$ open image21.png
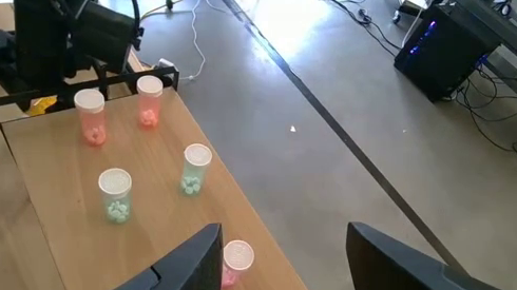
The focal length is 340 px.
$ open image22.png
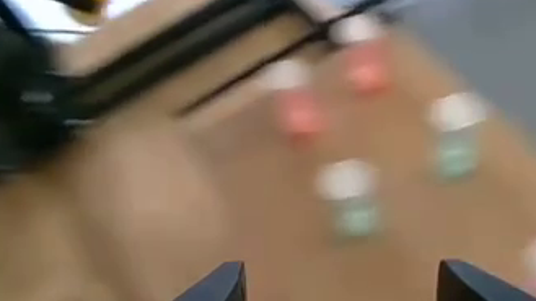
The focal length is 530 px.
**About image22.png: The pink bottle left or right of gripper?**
right

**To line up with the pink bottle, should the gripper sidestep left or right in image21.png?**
left

